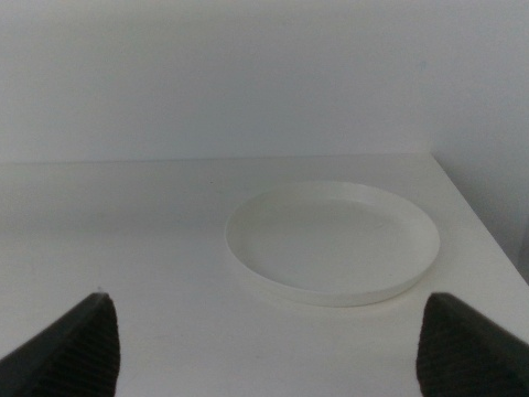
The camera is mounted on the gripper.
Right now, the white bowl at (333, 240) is 35.3 cm from the gripper tips.
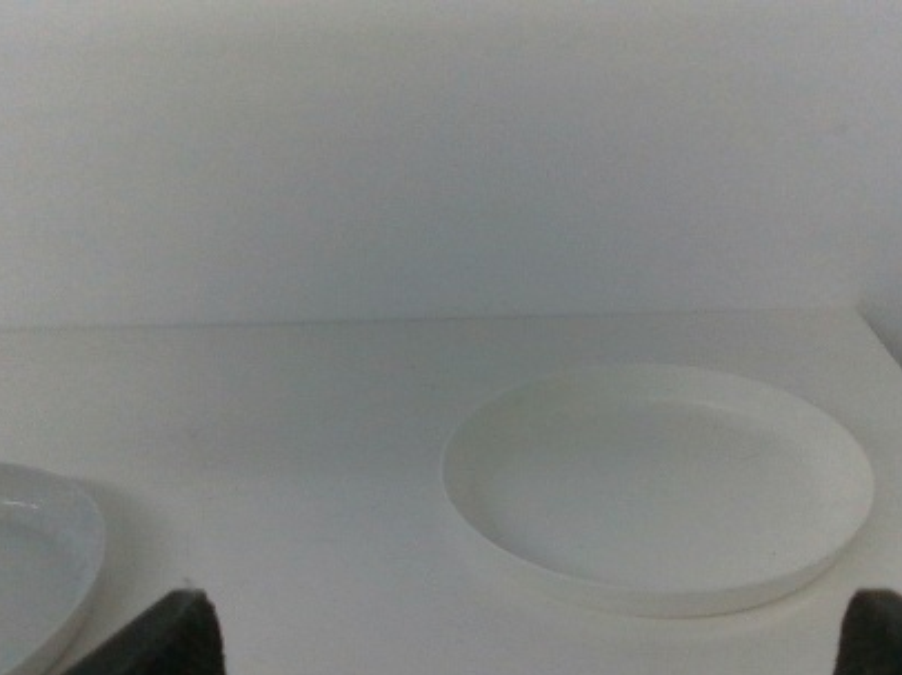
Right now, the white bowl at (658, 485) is 35.3 cm from the gripper tips.
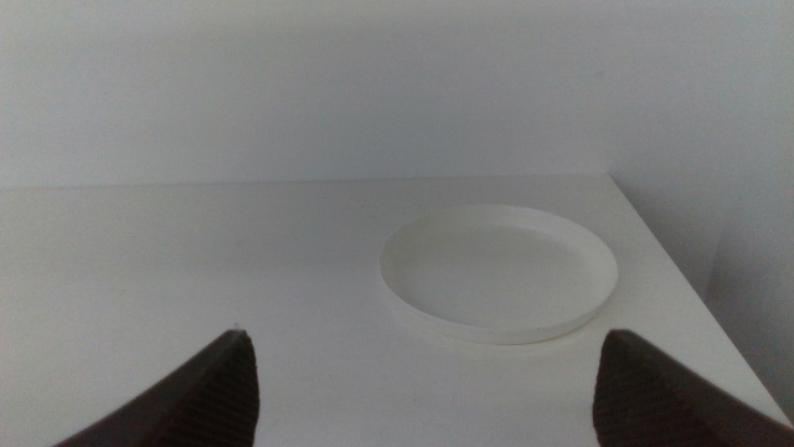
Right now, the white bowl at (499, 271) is 35.4 cm from the gripper tips.
